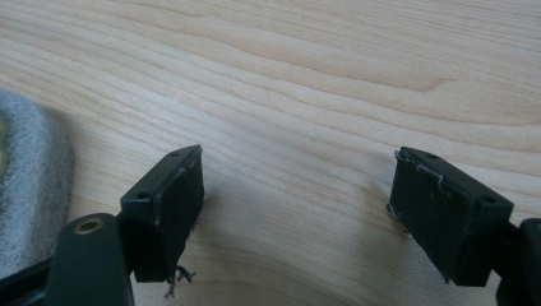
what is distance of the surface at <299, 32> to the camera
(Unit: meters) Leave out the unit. 0.153
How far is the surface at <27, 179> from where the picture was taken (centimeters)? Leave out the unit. 8.8
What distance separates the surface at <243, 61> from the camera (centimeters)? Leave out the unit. 14.2
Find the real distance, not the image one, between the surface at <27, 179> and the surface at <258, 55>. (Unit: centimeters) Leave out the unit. 10.8
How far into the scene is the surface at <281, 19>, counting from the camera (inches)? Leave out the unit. 6.2
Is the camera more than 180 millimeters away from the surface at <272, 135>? nope
